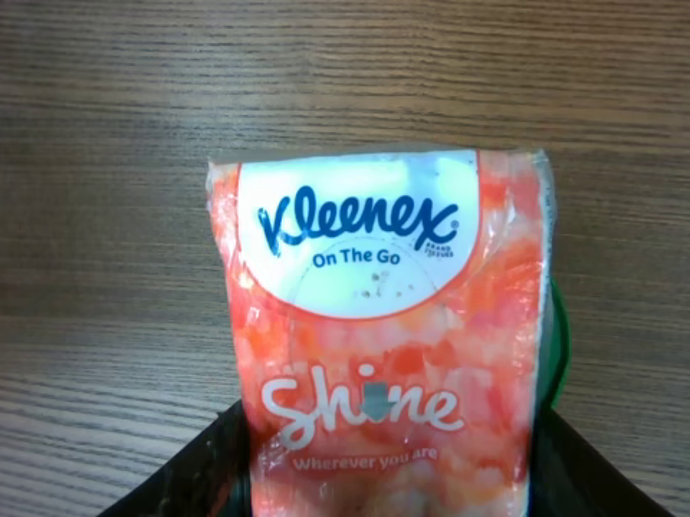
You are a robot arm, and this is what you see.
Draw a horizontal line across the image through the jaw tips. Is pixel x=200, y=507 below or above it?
below
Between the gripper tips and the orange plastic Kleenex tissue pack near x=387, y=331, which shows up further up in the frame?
the orange plastic Kleenex tissue pack near x=387, y=331
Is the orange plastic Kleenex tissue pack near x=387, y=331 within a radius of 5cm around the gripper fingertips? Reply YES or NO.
YES
